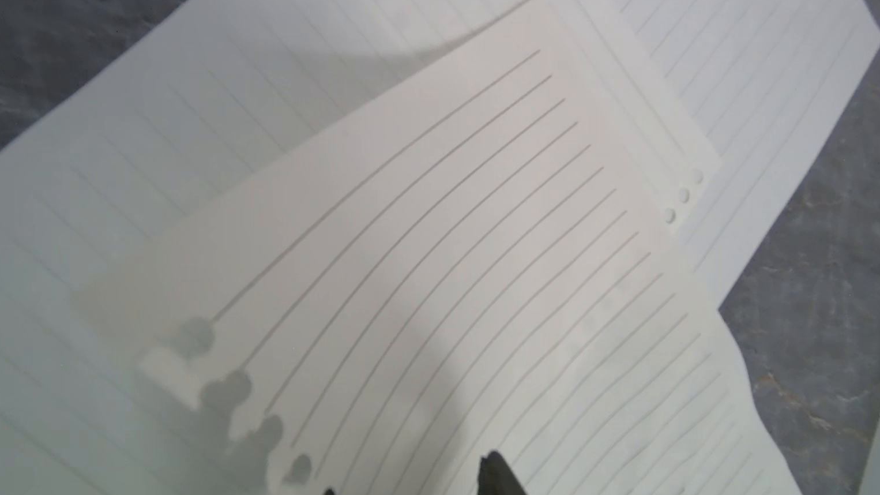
**Question:** Range to the page at (437,294)? [centimeters] Number only.
**Answer:** 10.9

**Question:** Gripper aimed at the page at (437,294), within 4 centimetres?
**Answer:** yes

